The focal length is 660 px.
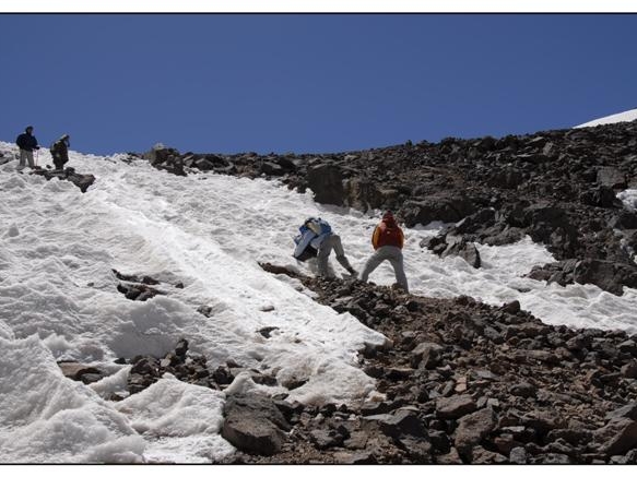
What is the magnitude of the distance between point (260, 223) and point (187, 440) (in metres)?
11.9

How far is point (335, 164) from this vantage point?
79.4ft

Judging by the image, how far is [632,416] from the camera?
24.0ft

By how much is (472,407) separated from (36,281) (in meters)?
6.24

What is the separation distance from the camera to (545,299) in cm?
1460

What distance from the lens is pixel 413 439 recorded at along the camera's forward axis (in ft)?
21.9

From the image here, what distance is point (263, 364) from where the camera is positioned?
29.0ft

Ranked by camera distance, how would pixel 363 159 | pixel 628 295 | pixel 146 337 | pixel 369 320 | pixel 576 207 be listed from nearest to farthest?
pixel 146 337
pixel 369 320
pixel 628 295
pixel 576 207
pixel 363 159

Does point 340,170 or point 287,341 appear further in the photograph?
point 340,170

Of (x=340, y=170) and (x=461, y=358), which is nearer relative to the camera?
(x=461, y=358)

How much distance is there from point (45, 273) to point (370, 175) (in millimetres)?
16142

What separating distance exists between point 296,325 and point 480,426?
3.91 meters

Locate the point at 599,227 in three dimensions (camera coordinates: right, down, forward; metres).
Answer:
(8.09, -0.31, 19.11)

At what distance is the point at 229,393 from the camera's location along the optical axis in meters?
7.56

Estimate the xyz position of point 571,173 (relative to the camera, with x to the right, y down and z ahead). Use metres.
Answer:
(9.47, -2.45, 24.78)

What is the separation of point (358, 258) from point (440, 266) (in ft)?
6.86

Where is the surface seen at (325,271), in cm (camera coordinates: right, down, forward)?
(14, 72, 1440)

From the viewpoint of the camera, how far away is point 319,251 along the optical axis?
576 inches

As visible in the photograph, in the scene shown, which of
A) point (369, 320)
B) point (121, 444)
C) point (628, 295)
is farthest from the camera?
point (628, 295)

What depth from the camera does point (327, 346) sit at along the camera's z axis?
9332 mm

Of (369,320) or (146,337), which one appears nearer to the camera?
(146,337)

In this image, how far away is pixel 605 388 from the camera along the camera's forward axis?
904 centimetres

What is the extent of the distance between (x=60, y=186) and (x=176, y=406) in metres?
12.0
